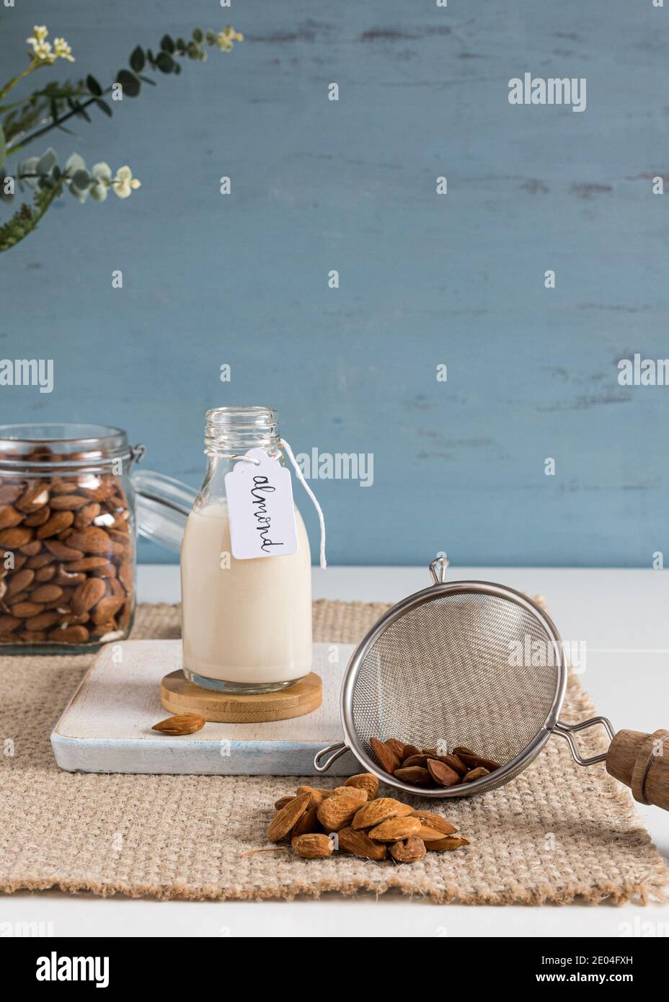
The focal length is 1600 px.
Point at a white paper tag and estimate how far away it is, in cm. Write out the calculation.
Position in the image: (260, 508)
Endpoints: (255, 449), (265, 556)
Span in the image = √((265 − 255)² + (556 − 449)²) = 107 px
Real span ≈ 5.3 cm
Depth = focal length × real span ÷ span in the image = 1600 × 5.3 ÷ 107 = 79.3 cm
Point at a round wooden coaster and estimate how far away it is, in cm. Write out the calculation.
Position in the image: (241, 704)
Endpoints: (160, 698), (321, 703)
Span in the image = √((321 − 160)² + (703 − 698)²) = 161 px
Real span ≈ 8.0 cm
Depth = focal length × real span ÷ span in the image = 1600 × 8.0 ÷ 161 = 79.5 cm
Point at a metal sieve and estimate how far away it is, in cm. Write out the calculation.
Position in the image: (458, 680)
Endpoints: (344, 695), (566, 668)
Span in the image = √((566 − 344)² + (695 − 668)²) = 224 px
Real span ≈ 10.7 cm
Depth = focal length × real span ÷ span in the image = 1600 × 10.7 ÷ 224 = 76.4 cm
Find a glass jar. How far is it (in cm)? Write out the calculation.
Position in the image: (244, 591)
Endpoints: (229, 407), (249, 691)
Span in the image = √((249 − 229)² + (691 − 407)²) = 285 px
Real span ≈ 14.1 cm
Depth = focal length × real span ÷ span in the image = 1600 × 14.1 ÷ 285 = 79.2 cm
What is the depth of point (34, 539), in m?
0.93
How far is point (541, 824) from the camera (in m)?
0.71
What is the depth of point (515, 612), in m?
0.77
